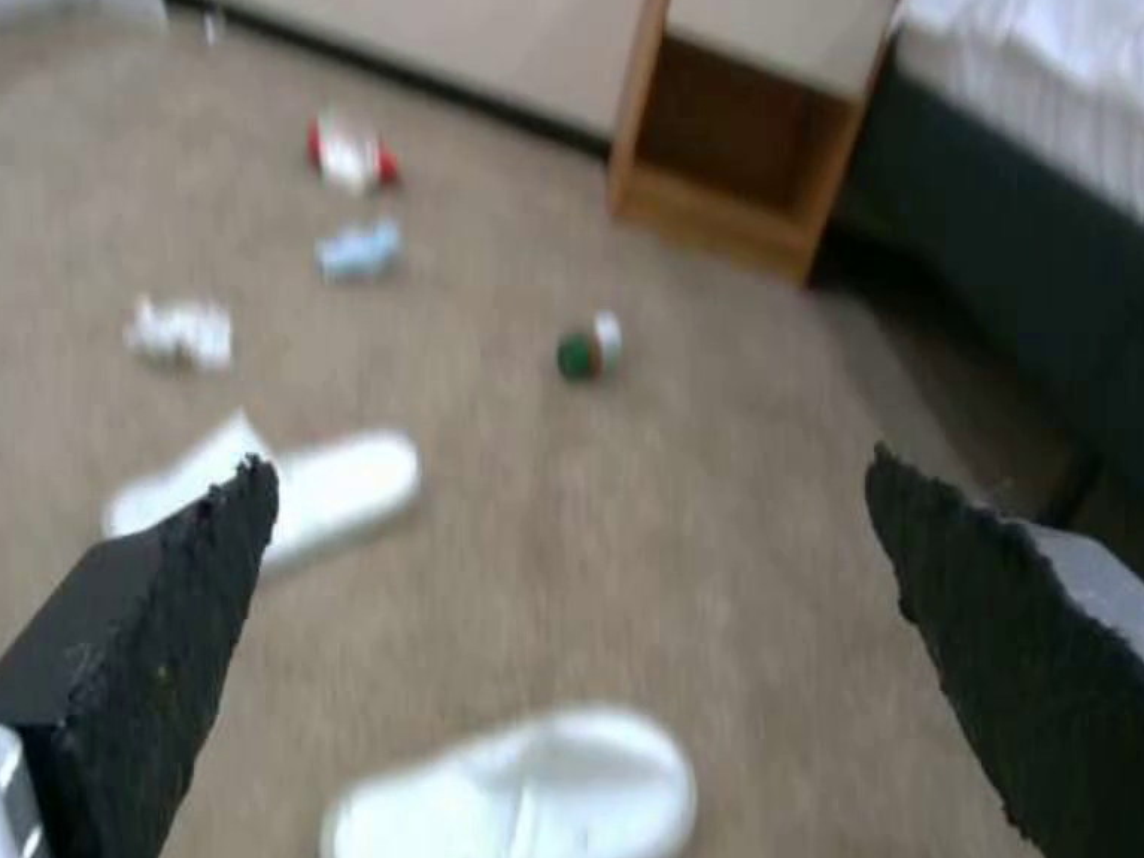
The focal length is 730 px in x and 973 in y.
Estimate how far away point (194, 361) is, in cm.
76.0
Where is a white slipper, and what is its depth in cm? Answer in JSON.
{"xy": [569, 803], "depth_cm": 49.0}
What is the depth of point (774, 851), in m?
0.540
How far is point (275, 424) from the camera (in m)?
0.727
